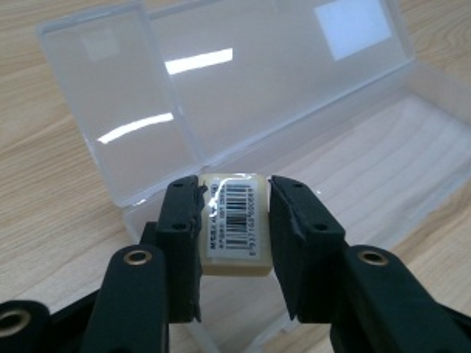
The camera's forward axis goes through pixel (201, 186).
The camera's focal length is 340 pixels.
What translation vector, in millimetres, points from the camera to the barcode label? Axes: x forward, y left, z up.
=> [106, -9, -5]
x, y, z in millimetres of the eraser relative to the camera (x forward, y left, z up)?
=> [97, -10, -14]
